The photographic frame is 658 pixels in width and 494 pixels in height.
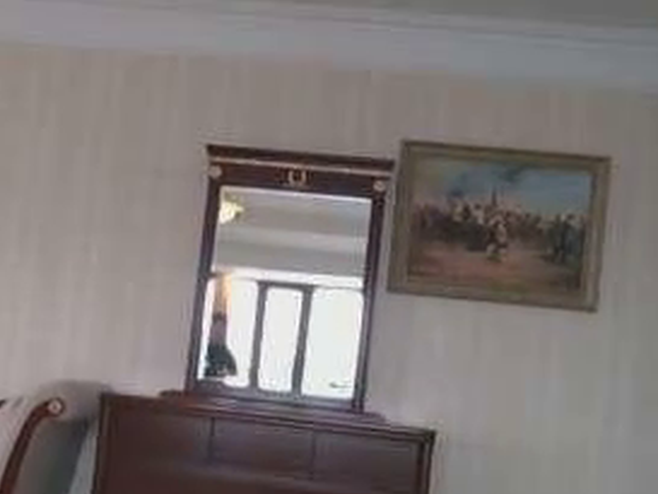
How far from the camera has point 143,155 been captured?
3.762 meters

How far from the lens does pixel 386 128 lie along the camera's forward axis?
12.458ft

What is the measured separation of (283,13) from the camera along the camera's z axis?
3.834 m

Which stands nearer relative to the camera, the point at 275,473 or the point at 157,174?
the point at 275,473

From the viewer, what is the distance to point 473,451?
3615mm

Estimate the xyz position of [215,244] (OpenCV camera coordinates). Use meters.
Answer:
(-0.444, -0.007, 3.682)

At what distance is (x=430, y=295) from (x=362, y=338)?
1.016 feet

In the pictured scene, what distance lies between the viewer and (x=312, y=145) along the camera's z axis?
12.409ft

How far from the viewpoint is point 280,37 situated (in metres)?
3.835

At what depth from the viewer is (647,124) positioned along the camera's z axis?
3810 millimetres

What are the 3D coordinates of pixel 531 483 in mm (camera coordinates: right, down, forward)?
(748, 886, 3601)

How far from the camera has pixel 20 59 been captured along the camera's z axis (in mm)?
3806

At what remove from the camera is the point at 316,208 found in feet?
12.174

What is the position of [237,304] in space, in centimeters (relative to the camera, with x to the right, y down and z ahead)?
(-35.8, 22.5, 365.7)

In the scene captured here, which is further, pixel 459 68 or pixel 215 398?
pixel 459 68

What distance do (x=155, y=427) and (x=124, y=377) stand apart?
0.517 m

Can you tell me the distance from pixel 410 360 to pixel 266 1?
1501mm

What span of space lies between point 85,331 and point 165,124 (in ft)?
2.894

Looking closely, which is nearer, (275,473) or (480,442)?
(275,473)

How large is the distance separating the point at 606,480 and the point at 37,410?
82.49 inches

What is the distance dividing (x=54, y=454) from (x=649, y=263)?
2301 mm
